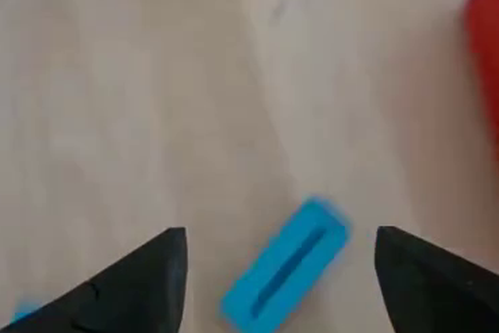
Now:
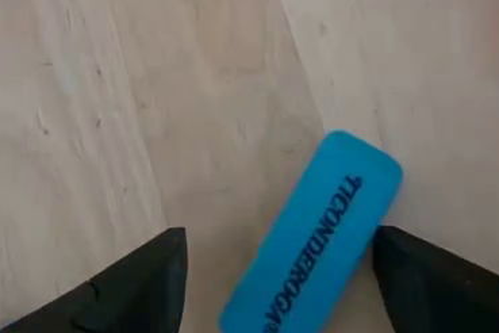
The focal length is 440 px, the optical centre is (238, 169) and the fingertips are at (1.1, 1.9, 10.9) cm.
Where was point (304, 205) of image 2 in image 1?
[283, 239]
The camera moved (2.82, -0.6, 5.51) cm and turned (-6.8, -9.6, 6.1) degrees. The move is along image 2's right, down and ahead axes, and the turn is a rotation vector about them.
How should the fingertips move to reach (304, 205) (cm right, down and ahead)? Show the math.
Same point in image 1: (283, 239)
Lens distortion: small
Corrected for the turn = (283, 239) rotated by (6.8, 9.6, -6.1) degrees = (363, 178)
Parallax in x = 363 - 304 = 59 px
Pixels from centre = 363 - 238 = 125 px
Depth = (focal length * move right - pixels from centre * move ahead) / parallax = (440 * 2.82 - 125 * 5.51) / 59 = (1240.8 - 688.75) / 59 = 552.05 / 59 = 9.4 cm
Right of the camera = (x - centre x) * depth / focal length = (304 - 238) * 9.4 / 440 = 1.4 cm
Down from the camera = (y - centre y) * depth / focal length = (205 - 169) * 9.4 / 440 = 0.8 cm
Offset = (right, down, depth) - fingertips = (1.4, 0.8, 9.4) - (1.1, 1.9, 10.9) = (0.3, -1.1, -1.5) cm
Is that point where the fingertips would close? maybe
